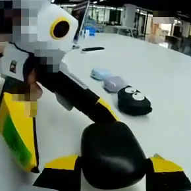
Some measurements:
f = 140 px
Question: How wide is the eyed case near [134, 101], for grasping purposes?
Answer: It's about 5.8cm across.

Question: Quick one: the pod near [112, 155] or the lilac case near [114, 84], which is farther out from the camera?
Answer: The lilac case sits farther back.

